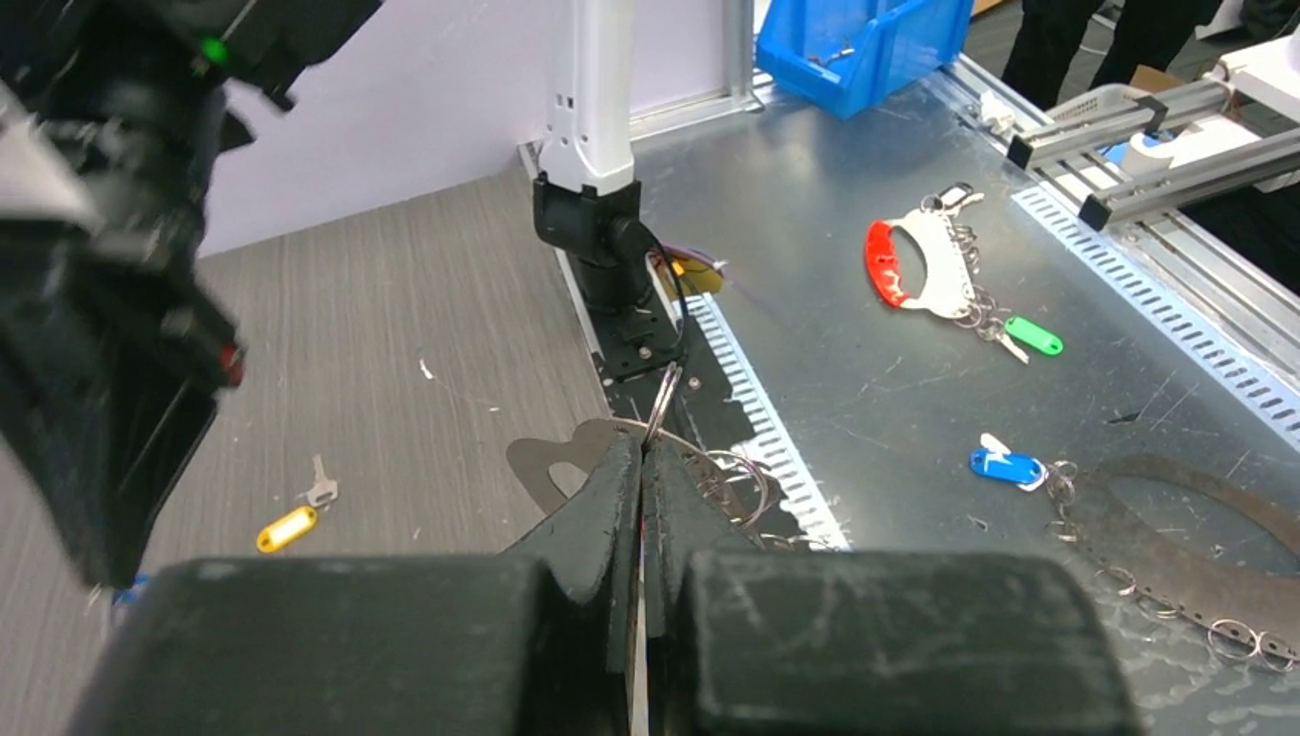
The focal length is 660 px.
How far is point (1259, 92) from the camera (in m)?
0.69
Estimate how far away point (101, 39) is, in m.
0.24
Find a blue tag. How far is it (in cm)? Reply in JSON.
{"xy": [1004, 466], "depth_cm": 49.2}
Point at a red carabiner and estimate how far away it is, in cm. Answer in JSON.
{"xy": [877, 249], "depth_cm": 64.3}
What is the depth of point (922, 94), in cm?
81.4
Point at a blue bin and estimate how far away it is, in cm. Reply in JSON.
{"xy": [873, 57], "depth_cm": 74.4}
